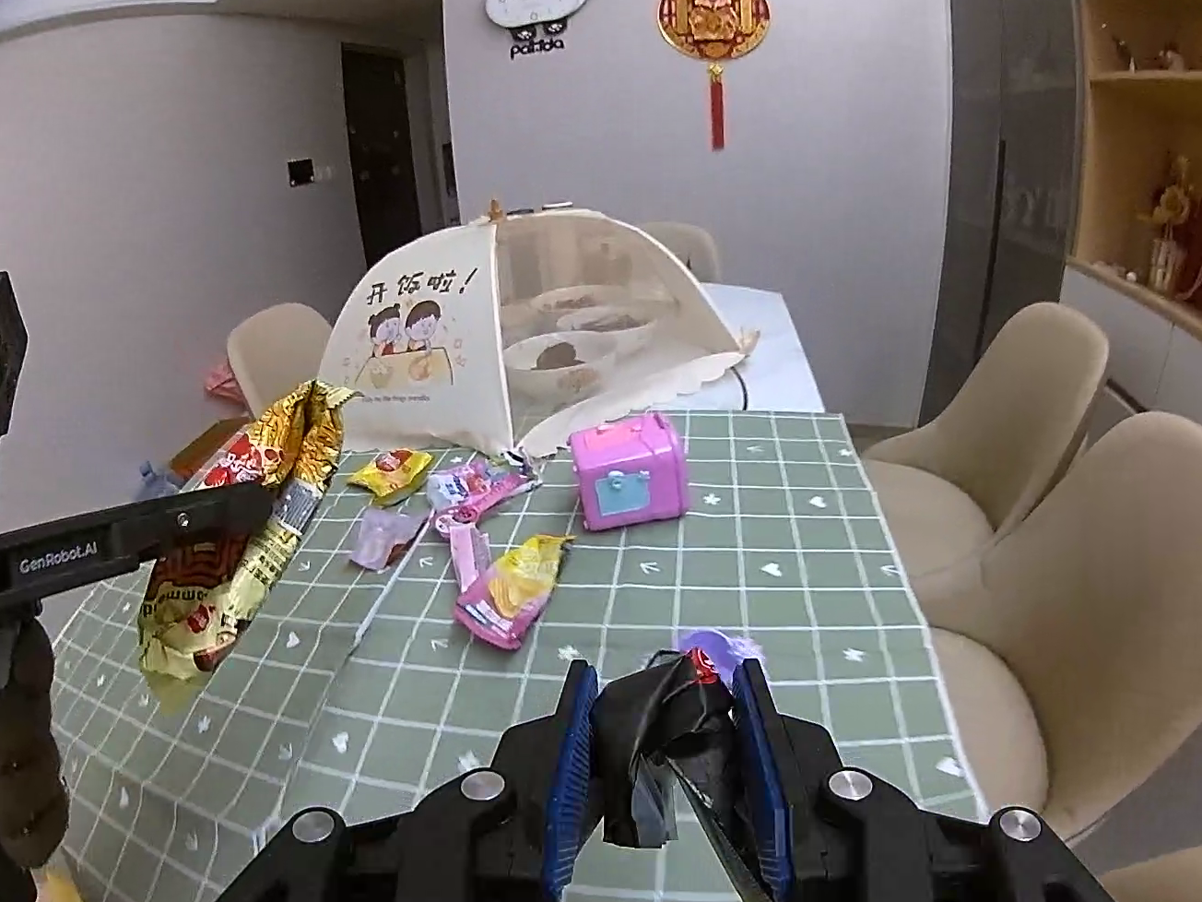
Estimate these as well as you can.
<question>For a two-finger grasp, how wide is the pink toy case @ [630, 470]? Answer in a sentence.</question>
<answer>I'd estimate 0.088 meters.</answer>
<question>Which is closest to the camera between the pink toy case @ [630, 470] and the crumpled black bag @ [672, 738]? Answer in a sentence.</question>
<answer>The nearer one is the crumpled black bag.</answer>
